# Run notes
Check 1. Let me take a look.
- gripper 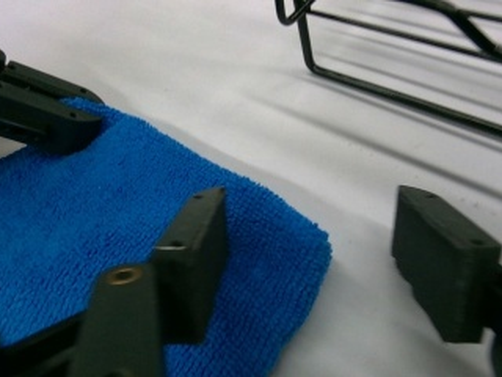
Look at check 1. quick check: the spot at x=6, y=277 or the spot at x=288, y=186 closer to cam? I'd say the spot at x=6, y=277.
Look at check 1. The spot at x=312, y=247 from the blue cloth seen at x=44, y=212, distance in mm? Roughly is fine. 103 mm
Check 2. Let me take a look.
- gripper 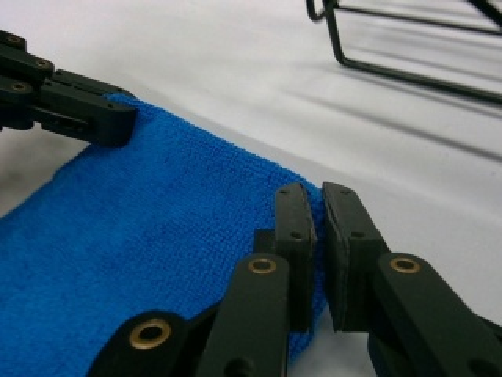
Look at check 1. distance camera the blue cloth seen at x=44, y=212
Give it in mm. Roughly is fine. It's roughly 131 mm from the lens.
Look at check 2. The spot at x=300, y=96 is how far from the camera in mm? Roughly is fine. Roughly 173 mm.
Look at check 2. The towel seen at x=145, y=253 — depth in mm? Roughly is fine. Looks like 125 mm.
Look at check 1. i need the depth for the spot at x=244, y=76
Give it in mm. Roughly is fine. Its depth is about 176 mm.
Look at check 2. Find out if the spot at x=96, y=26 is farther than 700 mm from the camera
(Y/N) N
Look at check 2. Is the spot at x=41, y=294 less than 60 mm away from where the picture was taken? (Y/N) N
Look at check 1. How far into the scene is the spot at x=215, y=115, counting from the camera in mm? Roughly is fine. It's about 167 mm away.
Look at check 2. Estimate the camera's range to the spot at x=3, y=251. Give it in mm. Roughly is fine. About 162 mm.
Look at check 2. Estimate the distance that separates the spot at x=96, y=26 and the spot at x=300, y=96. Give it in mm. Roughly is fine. Roughly 212 mm in a straight line.
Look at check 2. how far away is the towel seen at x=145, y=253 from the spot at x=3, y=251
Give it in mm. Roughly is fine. The distance is about 81 mm.
